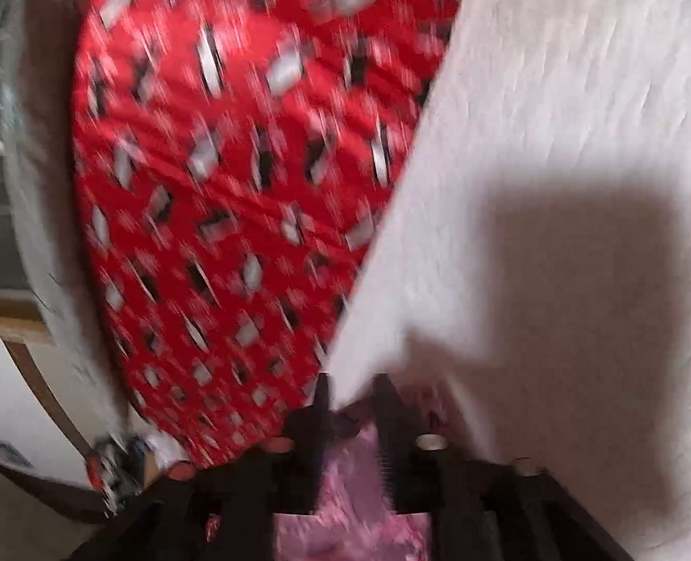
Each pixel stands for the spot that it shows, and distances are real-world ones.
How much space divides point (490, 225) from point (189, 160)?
0.746ft

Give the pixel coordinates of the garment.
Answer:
(354, 524)

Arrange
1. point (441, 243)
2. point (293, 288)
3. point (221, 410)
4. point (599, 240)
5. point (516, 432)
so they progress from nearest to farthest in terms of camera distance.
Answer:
point (599, 240), point (516, 432), point (441, 243), point (293, 288), point (221, 410)

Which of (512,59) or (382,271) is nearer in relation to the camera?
(512,59)

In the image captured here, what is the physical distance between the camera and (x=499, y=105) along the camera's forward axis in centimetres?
11.7

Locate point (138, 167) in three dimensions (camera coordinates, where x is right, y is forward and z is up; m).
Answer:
(-0.174, 0.217, 0.098)

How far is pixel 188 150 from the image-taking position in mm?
222

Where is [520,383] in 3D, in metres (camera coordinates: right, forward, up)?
(0.064, 0.100, -0.037)

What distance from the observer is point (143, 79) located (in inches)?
6.92

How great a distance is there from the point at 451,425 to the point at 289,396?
1.212 feet

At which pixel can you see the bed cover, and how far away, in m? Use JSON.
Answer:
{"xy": [572, 203], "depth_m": 0.085}

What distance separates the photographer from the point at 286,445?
0.261 feet

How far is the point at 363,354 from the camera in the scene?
244 mm

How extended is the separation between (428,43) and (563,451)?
0.909ft

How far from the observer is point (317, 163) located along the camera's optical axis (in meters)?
0.26

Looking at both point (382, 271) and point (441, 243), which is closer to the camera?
point (441, 243)

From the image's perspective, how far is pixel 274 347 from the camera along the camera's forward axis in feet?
1.26

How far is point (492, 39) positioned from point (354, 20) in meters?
0.12

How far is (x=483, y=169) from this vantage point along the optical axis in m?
0.13
